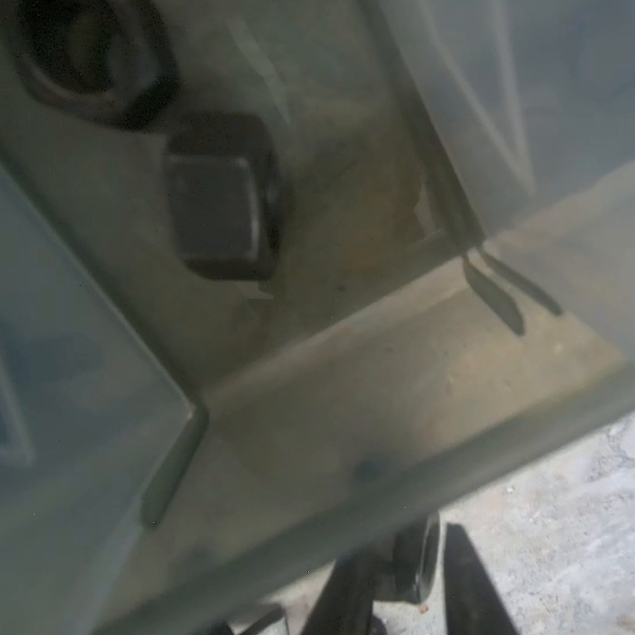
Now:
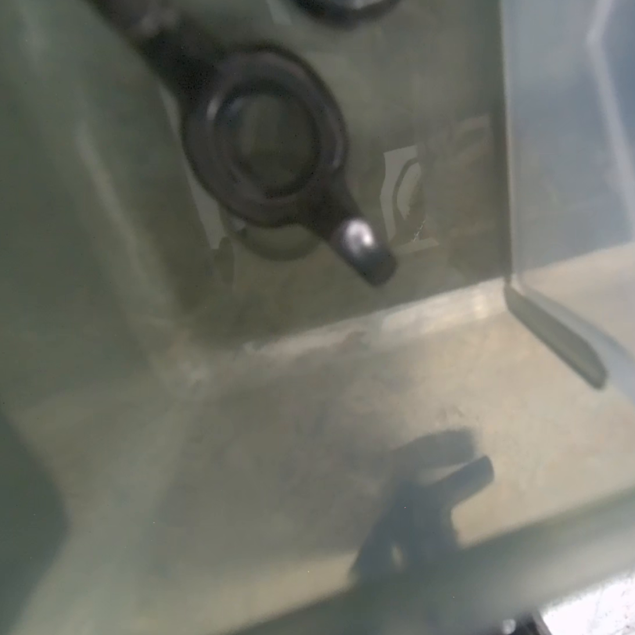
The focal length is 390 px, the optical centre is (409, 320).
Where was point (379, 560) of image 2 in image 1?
moved
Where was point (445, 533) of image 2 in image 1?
moved
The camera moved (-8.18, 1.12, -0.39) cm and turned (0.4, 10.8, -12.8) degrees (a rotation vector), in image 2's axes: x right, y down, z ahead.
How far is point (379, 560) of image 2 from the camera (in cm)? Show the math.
Match in image 1: it moved, so can't triangulate
Depth ≈ 3.8 cm
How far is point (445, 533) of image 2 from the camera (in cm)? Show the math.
Match in image 1: it moved, so can't triangulate
Depth ≈ 3.9 cm
